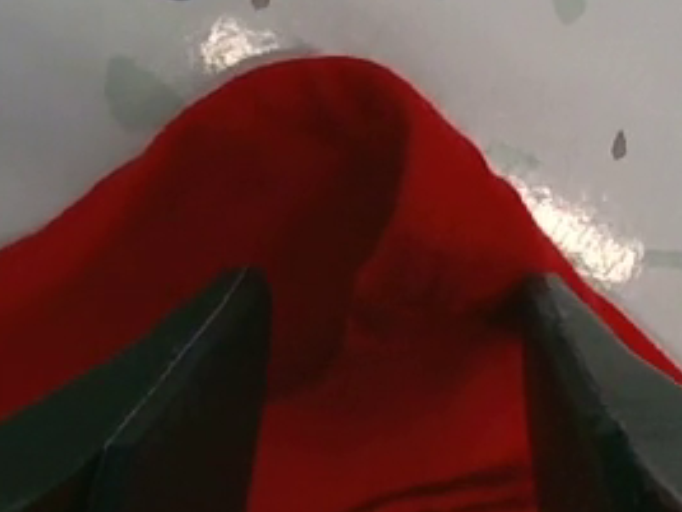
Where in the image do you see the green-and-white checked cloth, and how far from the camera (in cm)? I can't tell, because I don't see any green-and-white checked cloth.
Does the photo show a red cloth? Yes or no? Yes
